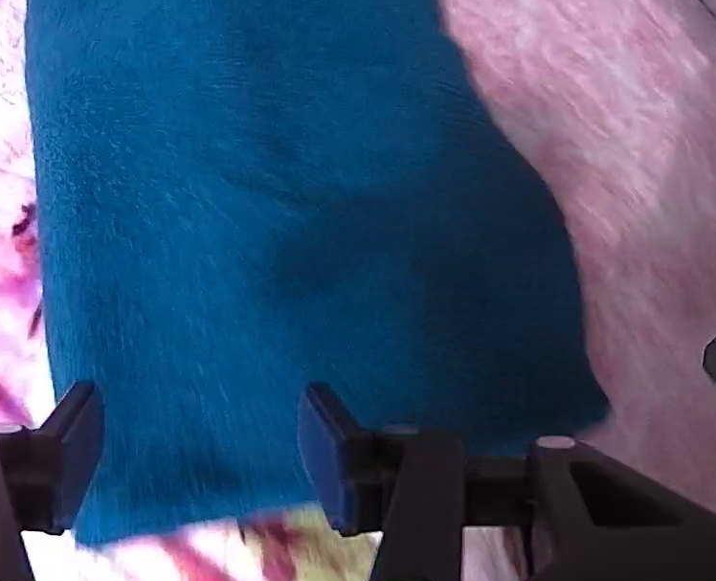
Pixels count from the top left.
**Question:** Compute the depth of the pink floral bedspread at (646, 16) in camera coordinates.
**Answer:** about 25.9 in

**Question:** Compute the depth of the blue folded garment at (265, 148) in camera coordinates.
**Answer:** about 12.1 in

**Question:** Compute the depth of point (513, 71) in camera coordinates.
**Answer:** about 19.8 in

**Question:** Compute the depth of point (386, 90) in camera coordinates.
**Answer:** about 14.4 in

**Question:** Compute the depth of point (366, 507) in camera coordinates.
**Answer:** about 4.2 in

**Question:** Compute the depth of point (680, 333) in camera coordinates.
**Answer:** about 19.6 in

